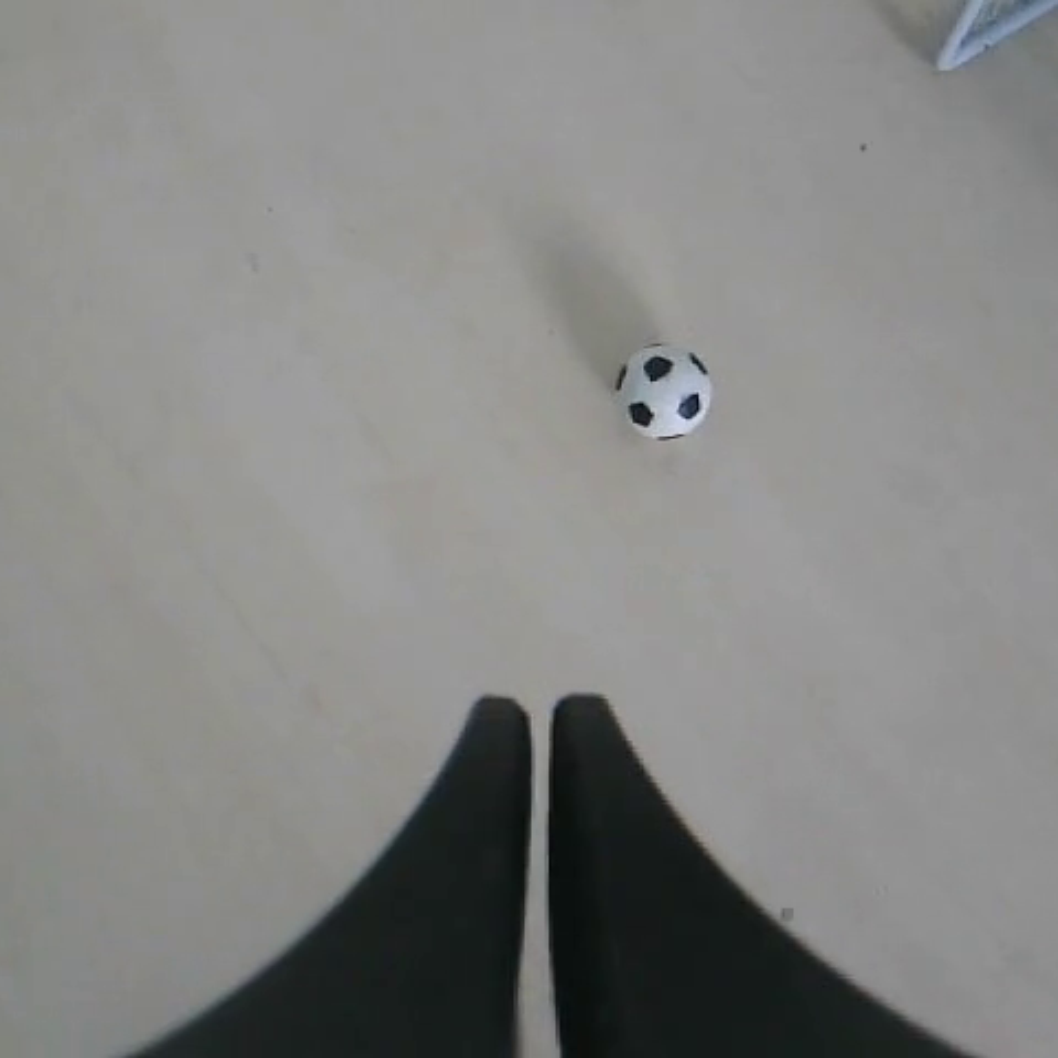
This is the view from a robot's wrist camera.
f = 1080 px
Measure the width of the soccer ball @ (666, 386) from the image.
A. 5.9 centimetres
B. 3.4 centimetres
B

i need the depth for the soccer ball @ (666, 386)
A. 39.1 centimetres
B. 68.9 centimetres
A

